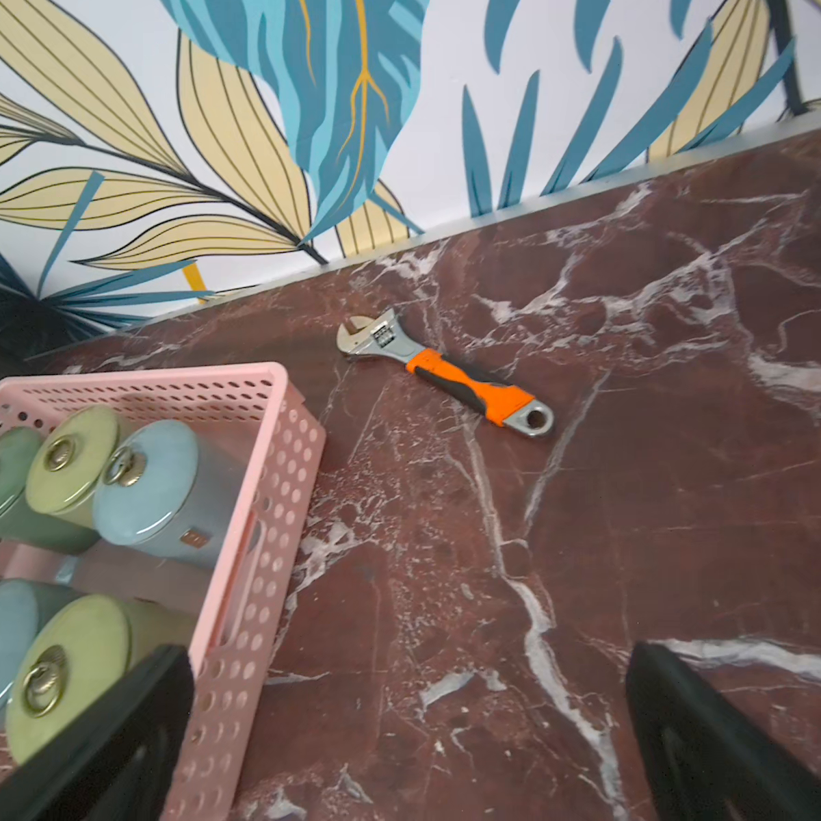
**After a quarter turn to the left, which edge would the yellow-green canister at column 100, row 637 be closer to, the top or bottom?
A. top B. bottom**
B

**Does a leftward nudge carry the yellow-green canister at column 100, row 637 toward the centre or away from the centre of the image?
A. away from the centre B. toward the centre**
A

